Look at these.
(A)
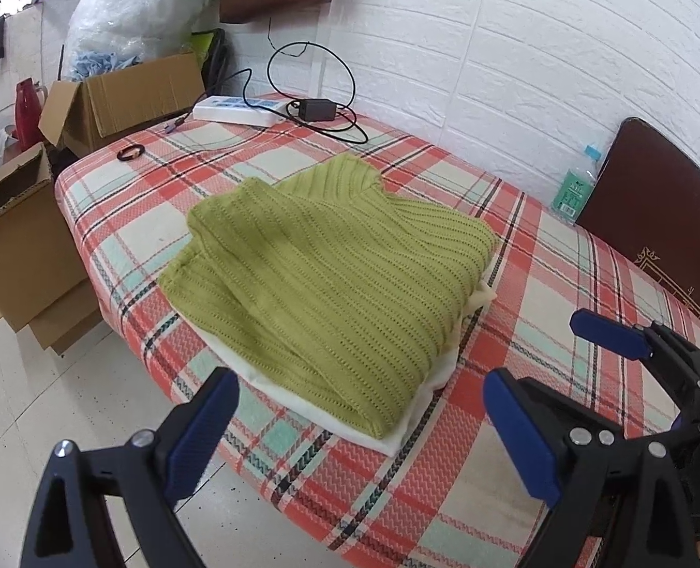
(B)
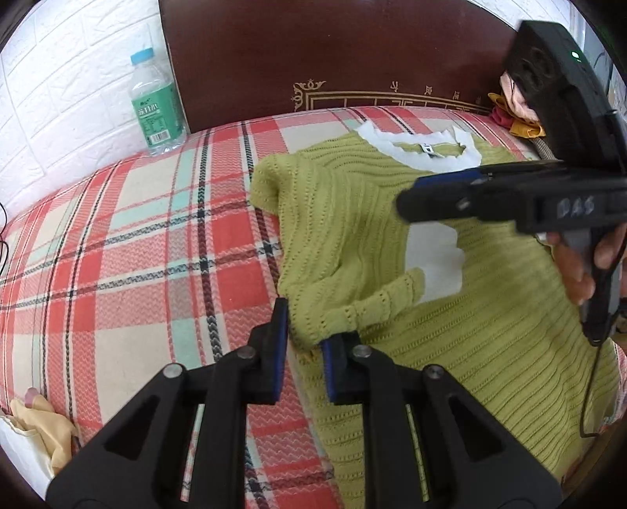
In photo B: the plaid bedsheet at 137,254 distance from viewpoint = 179 millimeters
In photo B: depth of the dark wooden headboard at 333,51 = 235 millimeters
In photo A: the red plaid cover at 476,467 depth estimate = 182 millimeters
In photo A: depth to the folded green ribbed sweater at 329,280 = 206 millimeters
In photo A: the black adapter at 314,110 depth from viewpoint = 525 millimeters
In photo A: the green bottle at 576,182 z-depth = 417 millimeters
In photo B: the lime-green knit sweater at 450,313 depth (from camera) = 134 millimeters
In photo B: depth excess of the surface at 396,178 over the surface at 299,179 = 40 millimeters
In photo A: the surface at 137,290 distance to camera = 237 millimeters
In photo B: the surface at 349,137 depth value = 224 millimeters
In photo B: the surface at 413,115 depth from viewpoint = 282 millimeters
